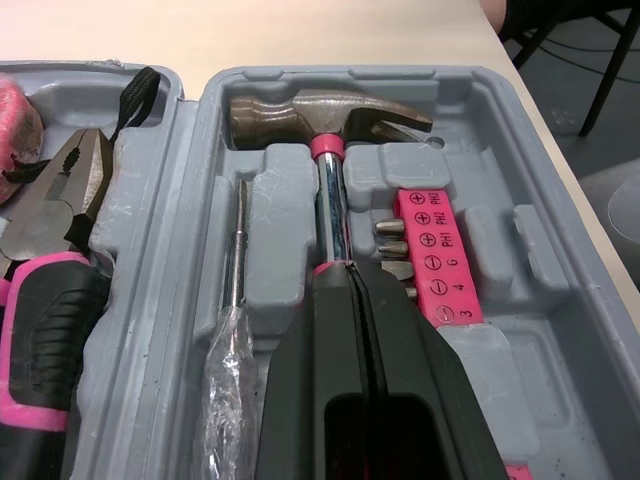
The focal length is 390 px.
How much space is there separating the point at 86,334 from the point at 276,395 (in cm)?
6.2

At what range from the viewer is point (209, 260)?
10.6cm

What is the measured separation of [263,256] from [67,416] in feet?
0.190

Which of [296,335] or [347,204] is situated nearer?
[296,335]

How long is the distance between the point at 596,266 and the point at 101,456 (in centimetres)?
13.1

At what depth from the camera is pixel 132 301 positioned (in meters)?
0.101

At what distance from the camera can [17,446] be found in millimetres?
80

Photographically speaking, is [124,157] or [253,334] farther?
[124,157]

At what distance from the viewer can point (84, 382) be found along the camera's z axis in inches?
3.57

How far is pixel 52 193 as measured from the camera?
0.119 meters

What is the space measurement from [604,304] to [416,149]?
6.9 centimetres

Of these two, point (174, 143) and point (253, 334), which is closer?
point (253, 334)

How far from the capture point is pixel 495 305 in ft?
0.365

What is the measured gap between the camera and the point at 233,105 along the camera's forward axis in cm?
14.2

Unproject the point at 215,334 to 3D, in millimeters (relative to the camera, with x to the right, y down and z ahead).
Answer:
(-25, 22, 97)

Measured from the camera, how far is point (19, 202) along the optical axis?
11.9 cm

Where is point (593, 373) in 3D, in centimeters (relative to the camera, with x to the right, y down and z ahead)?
(7.1, 3.3, 9.9)

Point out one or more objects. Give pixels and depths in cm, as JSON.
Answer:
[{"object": "case", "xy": [499, 90], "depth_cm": 14.9}, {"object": "pink bit rack", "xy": [433, 254], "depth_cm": 11.0}, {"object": "thin driver", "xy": [237, 250], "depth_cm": 11.2}, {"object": "hammer", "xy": [325, 119], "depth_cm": 14.0}]
